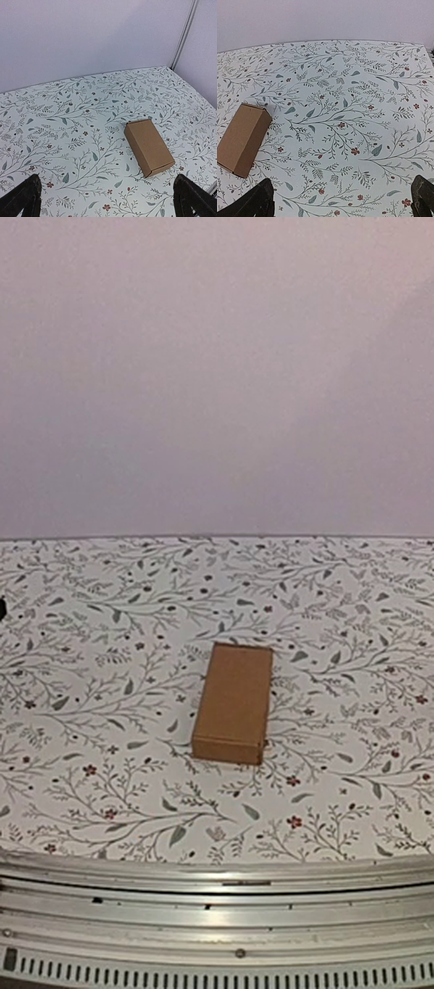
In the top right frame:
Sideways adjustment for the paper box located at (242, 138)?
Left 23 cm.

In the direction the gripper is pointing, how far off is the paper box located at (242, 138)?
Approx. 21 cm.

